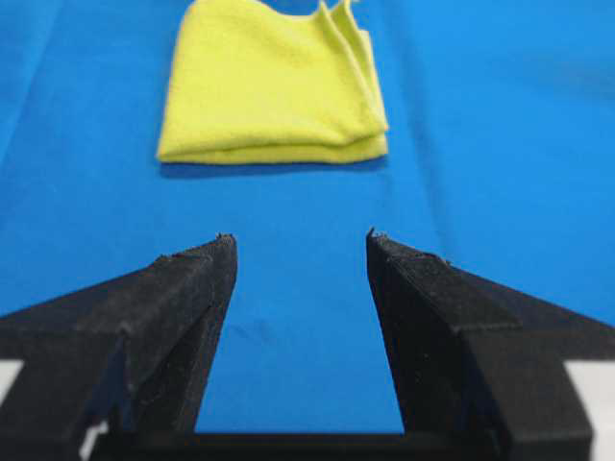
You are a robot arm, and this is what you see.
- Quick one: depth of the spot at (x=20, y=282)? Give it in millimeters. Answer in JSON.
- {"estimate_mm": 338}
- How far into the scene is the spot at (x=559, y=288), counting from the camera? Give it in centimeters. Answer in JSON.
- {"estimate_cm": 33.6}
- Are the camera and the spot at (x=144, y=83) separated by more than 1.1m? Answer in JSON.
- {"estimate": false}
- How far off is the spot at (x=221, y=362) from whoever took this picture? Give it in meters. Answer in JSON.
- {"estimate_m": 0.318}
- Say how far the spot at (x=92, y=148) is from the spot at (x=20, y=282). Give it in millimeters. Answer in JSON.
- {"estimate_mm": 112}
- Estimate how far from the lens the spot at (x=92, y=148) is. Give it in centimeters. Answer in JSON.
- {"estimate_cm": 41.0}
